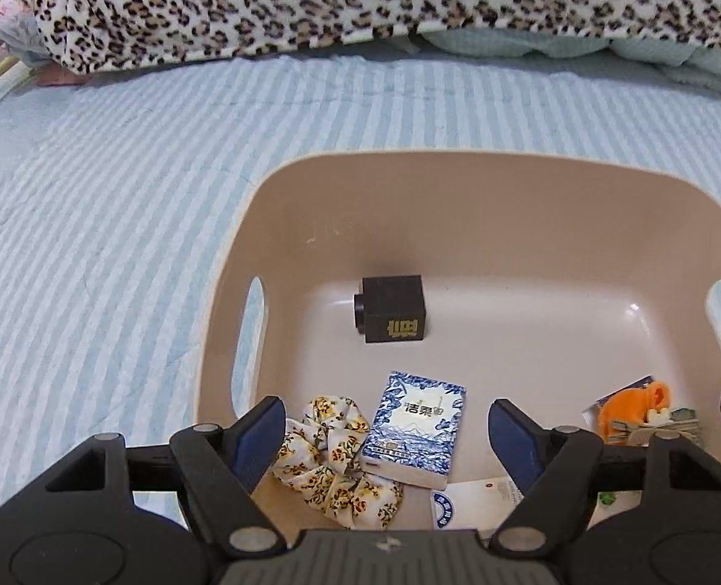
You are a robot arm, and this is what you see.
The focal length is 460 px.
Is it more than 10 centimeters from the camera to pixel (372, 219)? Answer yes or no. Yes.
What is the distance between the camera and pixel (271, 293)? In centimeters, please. Somewhere near 25.8 centimeters.
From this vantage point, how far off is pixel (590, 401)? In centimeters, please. About 26.9 centimeters.
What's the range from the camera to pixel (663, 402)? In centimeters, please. About 21.5 centimeters.
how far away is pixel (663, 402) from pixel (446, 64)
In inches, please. Approximately 19.9 inches.
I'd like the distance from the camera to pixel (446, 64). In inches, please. 21.7 inches or so.
